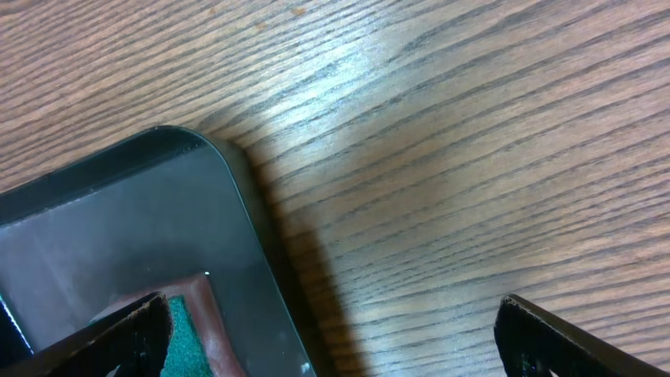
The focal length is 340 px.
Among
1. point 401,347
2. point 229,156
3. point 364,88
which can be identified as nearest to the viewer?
point 229,156

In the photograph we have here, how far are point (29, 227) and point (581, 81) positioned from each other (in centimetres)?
29.0

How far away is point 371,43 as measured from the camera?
0.155 m

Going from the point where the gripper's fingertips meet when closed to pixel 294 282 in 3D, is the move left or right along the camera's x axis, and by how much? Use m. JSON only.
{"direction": "left", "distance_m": 0.019}

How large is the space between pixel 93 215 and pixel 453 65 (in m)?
0.199

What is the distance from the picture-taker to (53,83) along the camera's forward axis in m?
0.174

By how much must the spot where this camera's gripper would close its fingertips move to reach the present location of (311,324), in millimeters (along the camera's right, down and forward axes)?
(-11, 36, 82)

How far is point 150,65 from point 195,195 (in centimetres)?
6.8

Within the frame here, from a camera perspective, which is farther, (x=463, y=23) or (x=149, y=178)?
(x=149, y=178)

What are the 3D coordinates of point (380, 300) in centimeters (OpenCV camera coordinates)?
(2.5, 5.9, 17.8)

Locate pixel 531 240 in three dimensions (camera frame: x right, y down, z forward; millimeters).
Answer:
(97, 26, 164)

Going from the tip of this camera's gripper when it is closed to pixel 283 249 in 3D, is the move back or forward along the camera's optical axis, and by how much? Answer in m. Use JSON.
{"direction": "forward", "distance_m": 0.078}

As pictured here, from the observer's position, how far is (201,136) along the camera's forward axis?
0.127 meters

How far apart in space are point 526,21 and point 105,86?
20.3 cm

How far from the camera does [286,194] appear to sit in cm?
17.2

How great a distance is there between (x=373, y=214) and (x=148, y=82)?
0.130 m

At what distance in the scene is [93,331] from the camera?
2.73 inches

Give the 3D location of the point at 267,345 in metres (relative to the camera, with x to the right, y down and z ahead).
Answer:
(-0.036, 0.087, 0.187)

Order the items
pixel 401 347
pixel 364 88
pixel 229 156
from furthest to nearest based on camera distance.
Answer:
pixel 401 347 → pixel 364 88 → pixel 229 156

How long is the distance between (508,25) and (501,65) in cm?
1.7

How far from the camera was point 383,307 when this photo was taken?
0.179m

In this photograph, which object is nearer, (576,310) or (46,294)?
(576,310)

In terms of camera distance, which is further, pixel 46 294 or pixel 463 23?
pixel 46 294

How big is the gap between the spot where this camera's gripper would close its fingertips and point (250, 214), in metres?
0.058

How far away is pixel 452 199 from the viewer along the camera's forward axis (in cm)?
16.4

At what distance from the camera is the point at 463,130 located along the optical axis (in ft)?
0.518

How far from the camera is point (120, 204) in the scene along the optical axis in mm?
179
